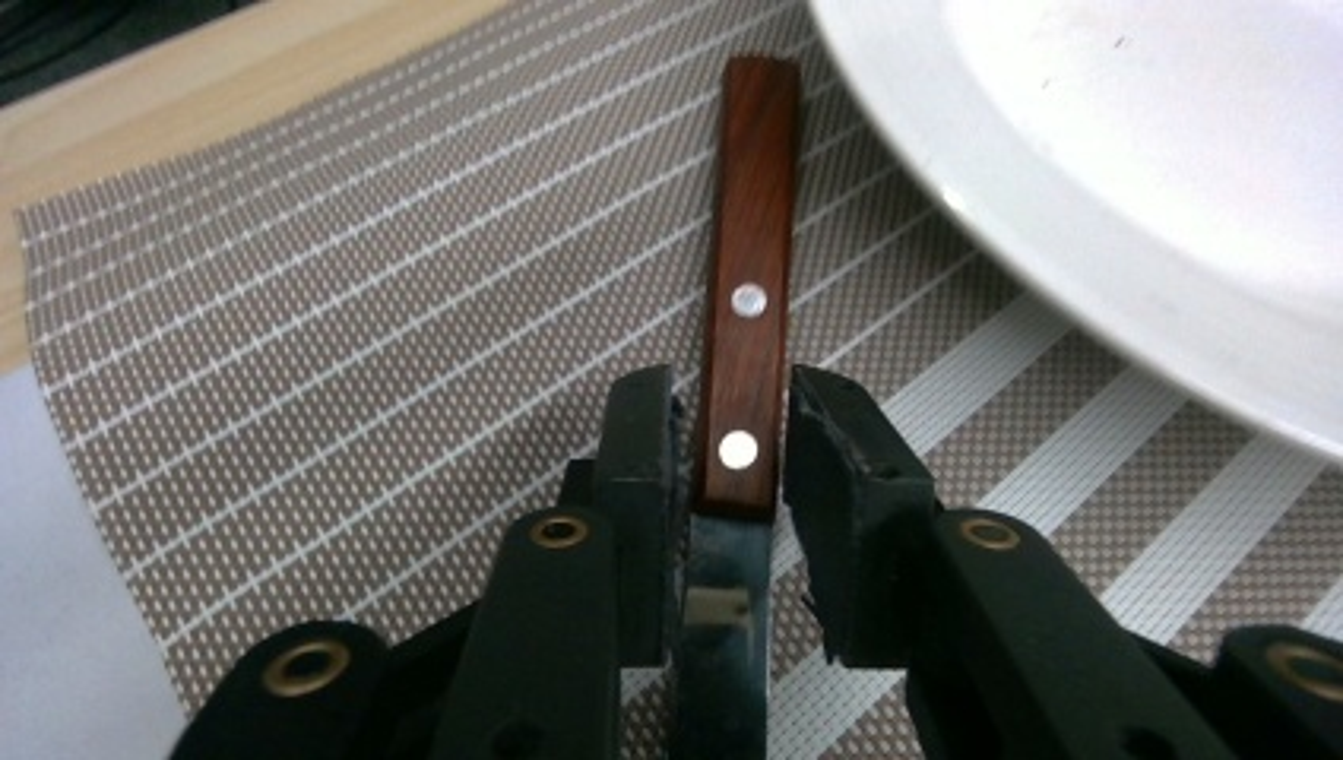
Jaw opening for the red-brown wooden handle at (761, 80) in metres?
Answer: Best guess: 0.012 m.
what depth is the red-brown wooden handle at (761, 80) at
Use metres.
Answer: The depth is 0.130 m.
